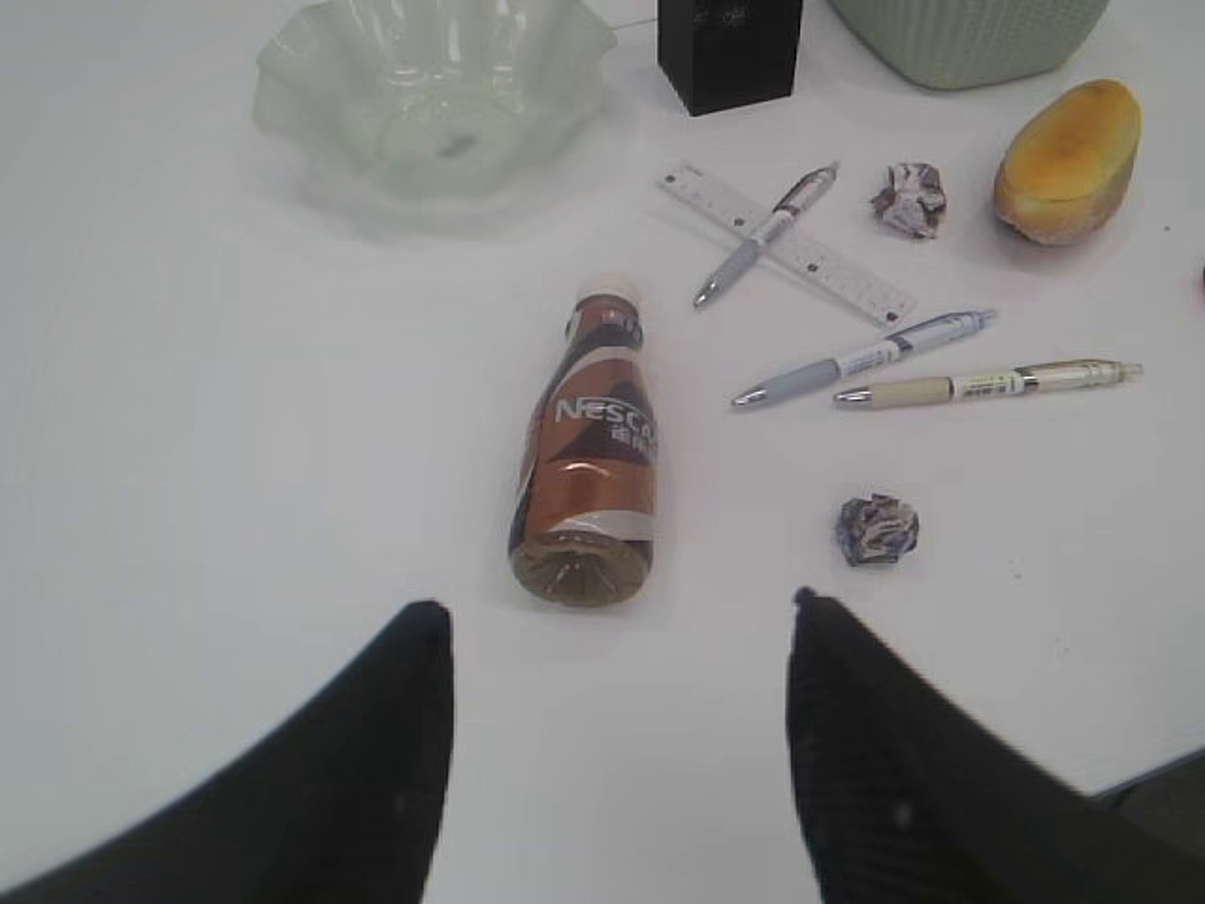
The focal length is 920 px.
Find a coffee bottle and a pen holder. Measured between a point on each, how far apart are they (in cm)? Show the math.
Coffee bottle: pixel (588, 488), depth ≈ 35.6 cm
Pen holder: pixel (725, 51), depth ≈ 58.1 cm
Gap in the image plane ≈ 26.9 cm
Depth gap = 58.1 − 35.6 = 22.5 cm
Straight-line distance = √(gap in the image plane² + depth gap²) = √(26.9² + 22.5²) = 35.1 cm
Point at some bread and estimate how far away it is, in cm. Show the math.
Location: (1064, 170)
Opposite edges: (1020, 131), (1124, 188)
Apparent span = √((1124 − 1020)² + (188 − 131)²) = 119 px
Physical span ≈ 6.0 cm
Depth = focal length × physical span ÷ apparent span = 920 × 6.0 ÷ 119 = 46.4 cm
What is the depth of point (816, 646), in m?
0.10
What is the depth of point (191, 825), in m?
0.07
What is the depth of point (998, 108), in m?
0.60
